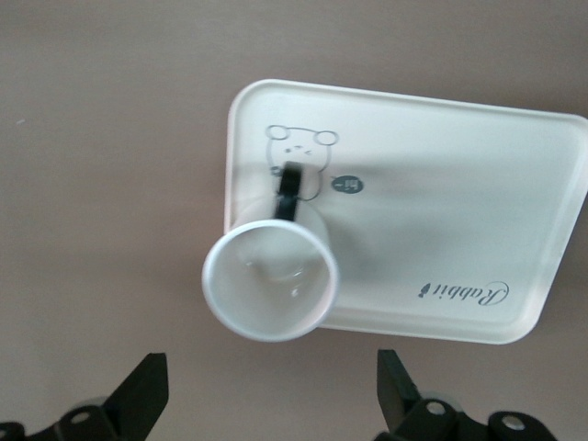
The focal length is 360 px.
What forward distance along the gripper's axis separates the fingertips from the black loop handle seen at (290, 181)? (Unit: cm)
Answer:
15.2 cm.
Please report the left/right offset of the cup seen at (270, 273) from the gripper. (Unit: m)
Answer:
0.015 m left.
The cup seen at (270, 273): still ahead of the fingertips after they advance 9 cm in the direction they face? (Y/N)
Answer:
Y.
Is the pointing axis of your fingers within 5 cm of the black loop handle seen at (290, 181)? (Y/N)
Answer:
N.
